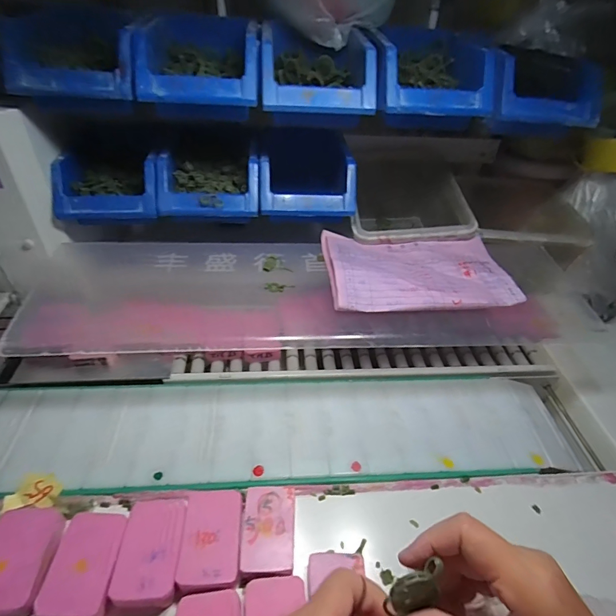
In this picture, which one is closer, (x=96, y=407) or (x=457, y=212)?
(x=96, y=407)

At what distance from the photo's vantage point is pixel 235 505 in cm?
34.4

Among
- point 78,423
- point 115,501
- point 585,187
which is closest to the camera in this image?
point 115,501

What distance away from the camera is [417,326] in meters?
0.410

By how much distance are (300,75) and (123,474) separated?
478mm

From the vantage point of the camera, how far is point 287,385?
0.462 metres

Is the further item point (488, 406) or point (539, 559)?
point (488, 406)

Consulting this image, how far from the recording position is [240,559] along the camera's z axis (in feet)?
1.038

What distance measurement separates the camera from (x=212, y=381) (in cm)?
46.1

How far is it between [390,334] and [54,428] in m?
0.354

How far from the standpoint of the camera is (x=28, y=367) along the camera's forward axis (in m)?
0.473

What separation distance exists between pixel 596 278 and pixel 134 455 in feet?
2.033

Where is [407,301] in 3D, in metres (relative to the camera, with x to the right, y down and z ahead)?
(0.107, -0.007, 0.425)

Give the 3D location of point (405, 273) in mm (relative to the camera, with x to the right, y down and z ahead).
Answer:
(113, -40, 458)

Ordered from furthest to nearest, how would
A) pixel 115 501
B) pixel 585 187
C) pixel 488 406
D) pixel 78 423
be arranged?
pixel 585 187 → pixel 488 406 → pixel 78 423 → pixel 115 501

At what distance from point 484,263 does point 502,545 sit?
13.52 inches

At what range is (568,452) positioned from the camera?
0.432 metres

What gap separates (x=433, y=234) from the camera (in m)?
0.508

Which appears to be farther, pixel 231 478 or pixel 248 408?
pixel 248 408

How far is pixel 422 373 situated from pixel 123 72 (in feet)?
1.541

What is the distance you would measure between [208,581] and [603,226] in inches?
24.35

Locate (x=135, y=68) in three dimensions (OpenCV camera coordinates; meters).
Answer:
(-0.176, -0.246, 0.405)

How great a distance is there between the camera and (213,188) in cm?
49.3
